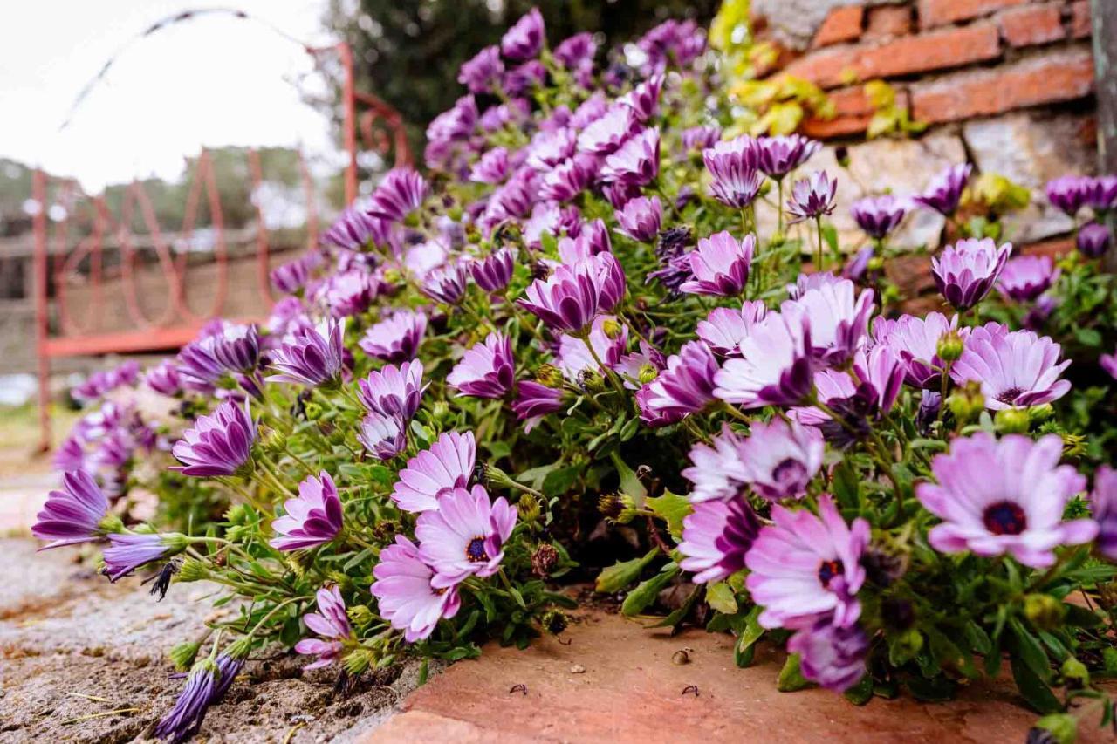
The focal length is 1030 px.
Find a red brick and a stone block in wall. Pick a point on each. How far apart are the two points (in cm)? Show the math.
Red brick: at (900, 55), depth ≈ 122.3 cm
Stone block in wall: at (1033, 162), depth ≈ 119.0 cm
Gap across the image ≈ 19.7 cm
Depth gap = 122.3 − 119.0 = 3.3 cm
Straight-line distance = √(gap across the image² + depth gap²) = √(19.7² + 3.3²) = 20.0 cm
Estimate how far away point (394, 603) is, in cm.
68.2
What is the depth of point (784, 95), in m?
1.234
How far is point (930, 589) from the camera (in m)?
0.632
